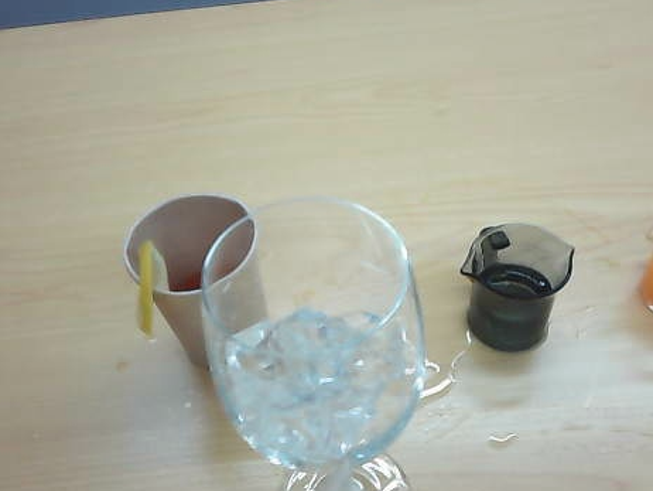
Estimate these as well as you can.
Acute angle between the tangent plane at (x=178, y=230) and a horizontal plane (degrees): 77
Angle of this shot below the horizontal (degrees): 47
